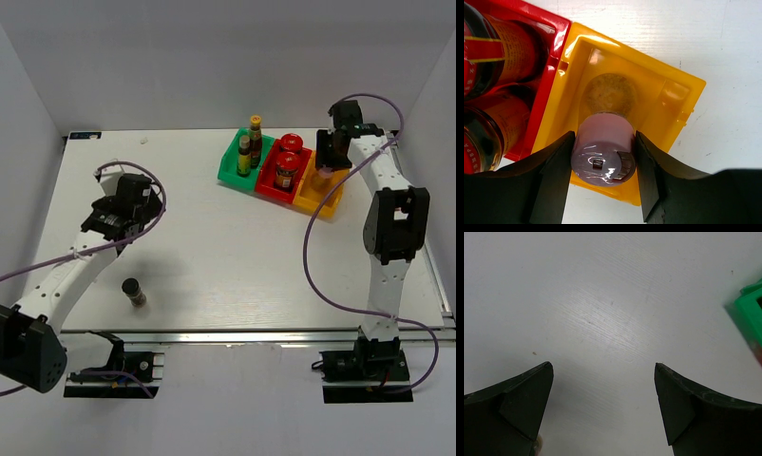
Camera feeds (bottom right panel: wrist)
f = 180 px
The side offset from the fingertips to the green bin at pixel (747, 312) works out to 25.8 cm to the right.
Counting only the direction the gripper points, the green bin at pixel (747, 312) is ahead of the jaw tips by 17.8 cm.
